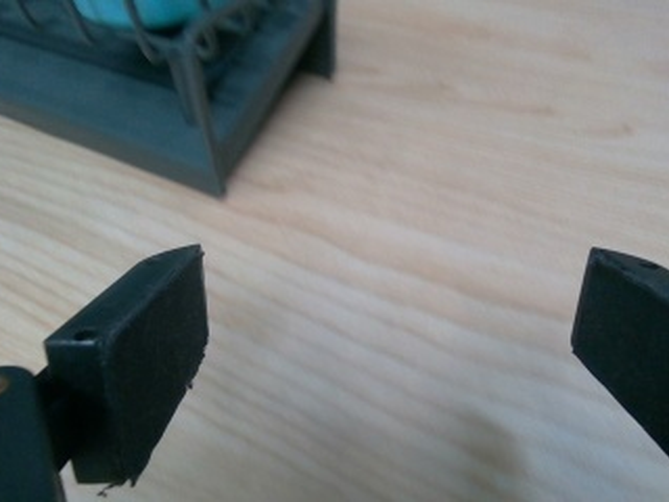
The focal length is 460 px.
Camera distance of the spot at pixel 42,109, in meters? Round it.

It's 0.19 meters away.

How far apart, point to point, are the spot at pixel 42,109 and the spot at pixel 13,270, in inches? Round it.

Roughly 3 inches in a straight line.

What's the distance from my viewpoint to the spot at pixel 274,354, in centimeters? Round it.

It's roughly 13 centimeters from the lens.

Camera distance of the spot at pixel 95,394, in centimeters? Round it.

Somewhere near 6 centimeters.

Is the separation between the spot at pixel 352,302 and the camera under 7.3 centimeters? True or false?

false

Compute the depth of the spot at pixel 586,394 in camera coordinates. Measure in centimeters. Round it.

12 centimeters, roughly.

